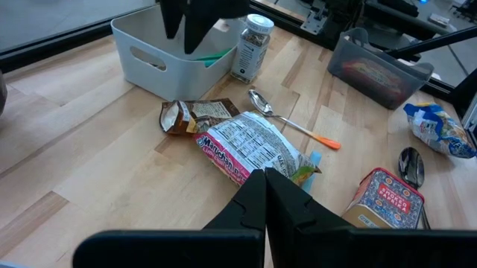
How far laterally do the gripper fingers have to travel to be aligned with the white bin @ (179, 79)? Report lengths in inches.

3.6 inches left

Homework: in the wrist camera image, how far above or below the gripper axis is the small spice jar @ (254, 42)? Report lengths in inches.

2.6 inches up

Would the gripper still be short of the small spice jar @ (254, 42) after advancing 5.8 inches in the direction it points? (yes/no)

yes

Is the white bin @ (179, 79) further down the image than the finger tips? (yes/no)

no

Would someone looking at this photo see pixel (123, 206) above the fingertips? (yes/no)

no

